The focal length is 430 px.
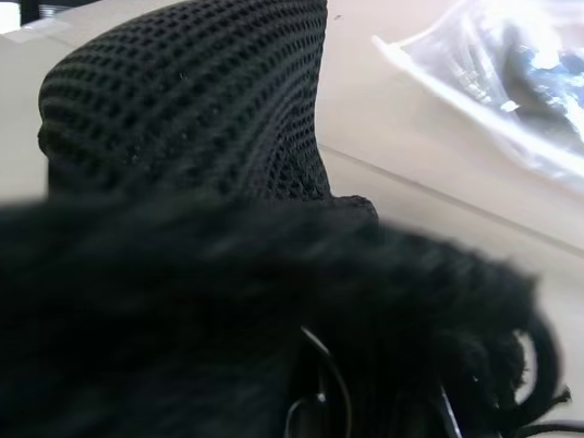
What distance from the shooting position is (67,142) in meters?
0.071

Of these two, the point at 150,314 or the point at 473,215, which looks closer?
the point at 150,314

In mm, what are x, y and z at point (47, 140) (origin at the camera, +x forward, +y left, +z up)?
(76, 44, 14)

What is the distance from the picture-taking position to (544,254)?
6.49 inches

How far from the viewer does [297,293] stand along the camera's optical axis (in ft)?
0.191

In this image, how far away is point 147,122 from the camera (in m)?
0.068

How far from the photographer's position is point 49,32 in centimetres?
48.8

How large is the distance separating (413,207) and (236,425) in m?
0.145

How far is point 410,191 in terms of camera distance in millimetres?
197

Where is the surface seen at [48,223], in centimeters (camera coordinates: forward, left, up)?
(4.5, 2.6, -0.1)

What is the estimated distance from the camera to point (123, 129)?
6.7cm

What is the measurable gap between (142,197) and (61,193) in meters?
0.014

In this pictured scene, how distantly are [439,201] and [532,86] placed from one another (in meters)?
0.088

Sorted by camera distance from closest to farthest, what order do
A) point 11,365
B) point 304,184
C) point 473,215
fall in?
1. point 11,365
2. point 304,184
3. point 473,215

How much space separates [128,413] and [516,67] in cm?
25.1

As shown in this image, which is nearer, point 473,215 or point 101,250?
point 101,250

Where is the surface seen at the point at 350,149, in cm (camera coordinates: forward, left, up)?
(22.2, -3.0, 3.5)

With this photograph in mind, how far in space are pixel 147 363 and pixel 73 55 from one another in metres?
0.059

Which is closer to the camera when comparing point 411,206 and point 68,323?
point 68,323

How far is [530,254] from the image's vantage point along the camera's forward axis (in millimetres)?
165

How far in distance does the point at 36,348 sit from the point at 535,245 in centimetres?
17.3

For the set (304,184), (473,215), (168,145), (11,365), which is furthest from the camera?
(473,215)

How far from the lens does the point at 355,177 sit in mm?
208
